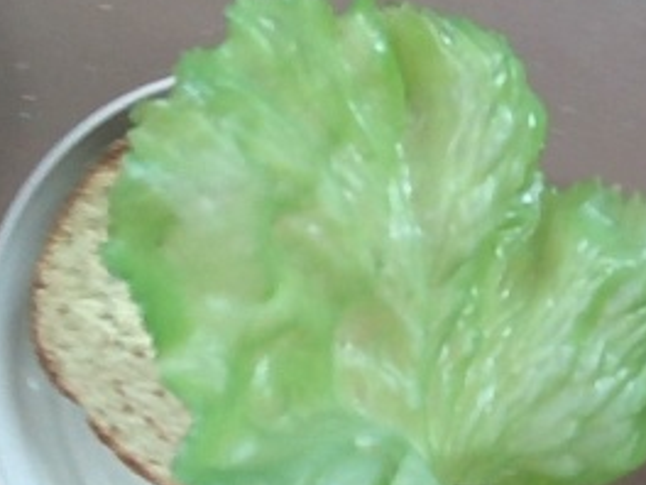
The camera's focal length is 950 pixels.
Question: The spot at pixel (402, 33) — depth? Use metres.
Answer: 0.147

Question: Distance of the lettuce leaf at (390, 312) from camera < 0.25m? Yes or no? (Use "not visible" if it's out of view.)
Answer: Yes

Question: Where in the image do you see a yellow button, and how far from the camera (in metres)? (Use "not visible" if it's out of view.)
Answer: not visible

